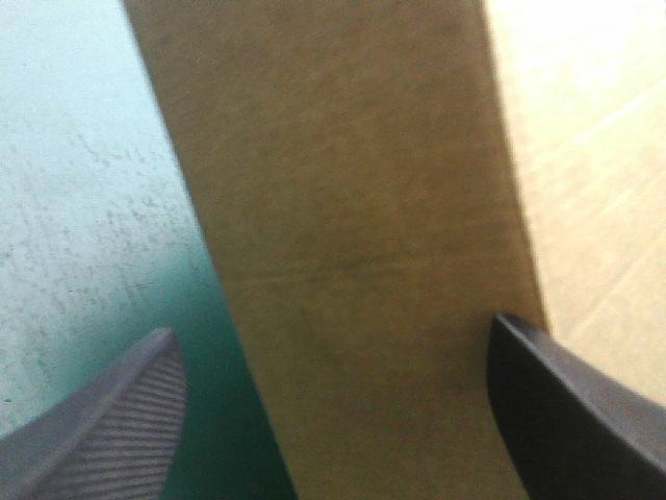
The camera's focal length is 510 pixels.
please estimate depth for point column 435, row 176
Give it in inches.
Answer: 4.4in
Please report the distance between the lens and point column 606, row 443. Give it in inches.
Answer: 2.9in
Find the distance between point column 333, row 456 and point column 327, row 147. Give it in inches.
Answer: 3.9in
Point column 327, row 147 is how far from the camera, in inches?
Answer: 4.9in
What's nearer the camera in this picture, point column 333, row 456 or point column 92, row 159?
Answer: point column 333, row 456
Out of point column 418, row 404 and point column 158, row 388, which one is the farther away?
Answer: point column 418, row 404
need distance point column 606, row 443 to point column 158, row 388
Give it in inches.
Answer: 3.1in
